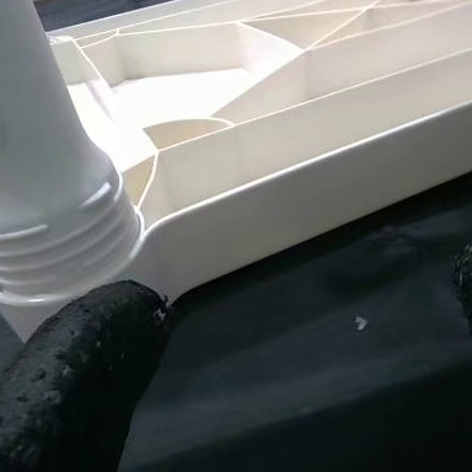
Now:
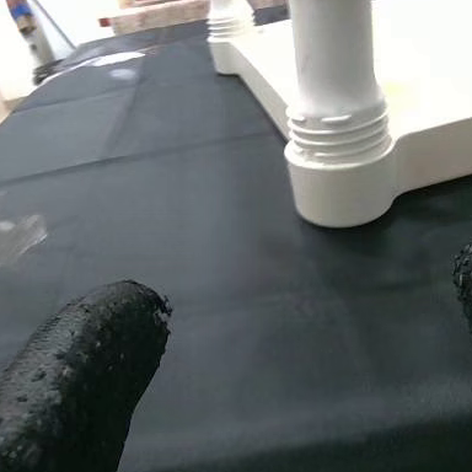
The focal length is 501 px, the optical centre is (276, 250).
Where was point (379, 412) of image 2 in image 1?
[157, 441]
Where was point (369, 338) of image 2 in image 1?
hidden
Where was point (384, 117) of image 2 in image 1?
moved
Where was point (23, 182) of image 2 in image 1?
out of view
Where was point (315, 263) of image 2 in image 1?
hidden
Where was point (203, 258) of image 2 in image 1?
out of view
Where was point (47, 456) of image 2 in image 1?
on the gripper
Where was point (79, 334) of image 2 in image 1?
on the gripper
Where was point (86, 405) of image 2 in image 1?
on the gripper
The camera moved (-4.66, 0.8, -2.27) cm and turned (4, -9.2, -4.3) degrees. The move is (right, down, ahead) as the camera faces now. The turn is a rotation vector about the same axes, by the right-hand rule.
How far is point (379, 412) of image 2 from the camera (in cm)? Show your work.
In image 1: (157, 441)
Lens distortion: small
Corrected for the turn = (157, 441) rotated by (-4, 9.2, 4.3) degrees = (222, 470)
Disparity in x = 222 - 379 = -157 px
Pixels from centre = 222 - 276 = -54 px
Depth = (focal length · move right - pixels from centre · move ahead) / disparity = (501 · (-4.66) - (-54) · (-2.27)) / (-157) = (-2334.66 - 122.58) / (-157) = -2457.24 / (-157) = 15.7 cm
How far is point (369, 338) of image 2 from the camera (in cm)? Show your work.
In image 1: hidden, so can't triangulate
Depth by eye ≈ 18.1 cm
